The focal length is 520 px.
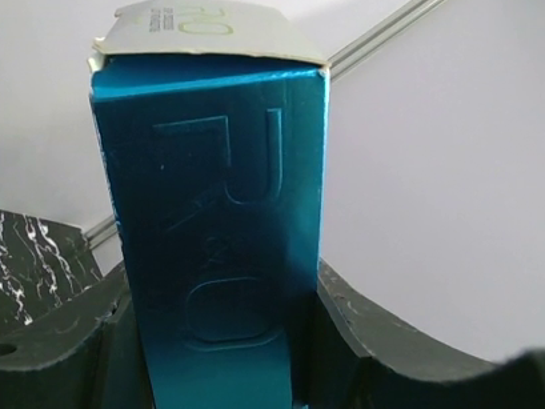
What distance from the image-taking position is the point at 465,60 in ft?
2.991

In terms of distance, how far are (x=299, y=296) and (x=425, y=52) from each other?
91.1 cm

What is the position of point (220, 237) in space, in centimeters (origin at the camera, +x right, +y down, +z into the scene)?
(-1.0, 0.6, 10.0)

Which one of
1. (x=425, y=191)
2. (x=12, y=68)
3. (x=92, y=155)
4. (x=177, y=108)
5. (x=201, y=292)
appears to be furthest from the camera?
(x=425, y=191)

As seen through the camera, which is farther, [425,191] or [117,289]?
[425,191]

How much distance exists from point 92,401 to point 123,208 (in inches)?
1.36

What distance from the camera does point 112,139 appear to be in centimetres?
8.5

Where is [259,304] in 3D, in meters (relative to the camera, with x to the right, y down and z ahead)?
(-0.003, 0.021, 0.111)

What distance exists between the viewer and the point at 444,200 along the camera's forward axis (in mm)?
880

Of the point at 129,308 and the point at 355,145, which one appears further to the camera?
the point at 355,145

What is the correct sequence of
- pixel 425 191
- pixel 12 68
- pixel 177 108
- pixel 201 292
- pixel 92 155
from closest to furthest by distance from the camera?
pixel 177 108 → pixel 201 292 → pixel 12 68 → pixel 92 155 → pixel 425 191

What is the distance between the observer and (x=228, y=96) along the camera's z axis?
86 millimetres

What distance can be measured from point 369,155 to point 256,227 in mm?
855

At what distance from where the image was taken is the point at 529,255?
2.712ft

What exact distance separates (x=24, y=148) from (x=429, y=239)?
647 mm

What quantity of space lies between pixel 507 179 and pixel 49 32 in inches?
27.89

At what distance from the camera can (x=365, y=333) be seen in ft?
0.282

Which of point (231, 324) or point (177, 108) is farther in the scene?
point (231, 324)

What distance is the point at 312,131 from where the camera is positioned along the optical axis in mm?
94

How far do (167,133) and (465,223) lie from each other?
0.845 metres

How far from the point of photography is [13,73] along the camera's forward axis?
585 millimetres

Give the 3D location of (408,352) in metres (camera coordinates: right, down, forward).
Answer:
(0.020, 0.021, 0.077)

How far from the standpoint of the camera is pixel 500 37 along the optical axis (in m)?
0.902
